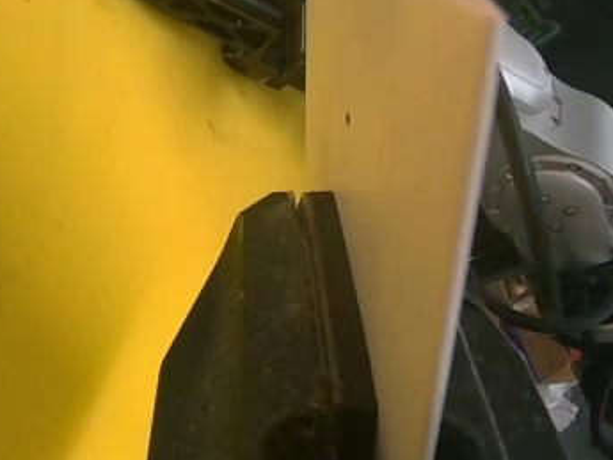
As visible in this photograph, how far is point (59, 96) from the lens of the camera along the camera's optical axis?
164mm

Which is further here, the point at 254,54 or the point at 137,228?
the point at 254,54

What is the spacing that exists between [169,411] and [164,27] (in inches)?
6.89

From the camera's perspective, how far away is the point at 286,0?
0.220 meters

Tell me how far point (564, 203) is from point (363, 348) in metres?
0.243

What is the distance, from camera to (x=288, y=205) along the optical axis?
0.280 feet

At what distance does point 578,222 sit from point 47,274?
0.221 metres

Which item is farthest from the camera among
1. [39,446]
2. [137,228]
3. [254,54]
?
[254,54]

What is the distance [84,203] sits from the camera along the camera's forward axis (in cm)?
15.9

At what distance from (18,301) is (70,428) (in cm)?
2.6

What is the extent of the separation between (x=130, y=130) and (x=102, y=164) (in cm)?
1.8

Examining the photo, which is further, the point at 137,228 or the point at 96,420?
the point at 137,228

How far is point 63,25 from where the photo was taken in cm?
17.4

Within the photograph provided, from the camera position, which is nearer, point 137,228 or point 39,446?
point 39,446

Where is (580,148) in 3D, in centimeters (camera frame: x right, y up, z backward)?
(10.5, 3.2, -27.5)

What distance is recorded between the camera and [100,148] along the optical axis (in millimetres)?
170

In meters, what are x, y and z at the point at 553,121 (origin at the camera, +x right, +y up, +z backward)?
(0.096, 0.042, -0.277)

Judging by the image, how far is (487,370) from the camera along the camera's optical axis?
6.7 centimetres

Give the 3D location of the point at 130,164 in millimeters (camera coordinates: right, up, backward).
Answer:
(-46, 17, -179)

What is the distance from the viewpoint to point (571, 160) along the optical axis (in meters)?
0.272

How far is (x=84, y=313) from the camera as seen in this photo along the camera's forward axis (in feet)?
0.483

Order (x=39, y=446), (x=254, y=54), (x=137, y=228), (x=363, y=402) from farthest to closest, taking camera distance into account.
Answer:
1. (x=254, y=54)
2. (x=137, y=228)
3. (x=39, y=446)
4. (x=363, y=402)

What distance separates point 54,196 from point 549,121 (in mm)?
198
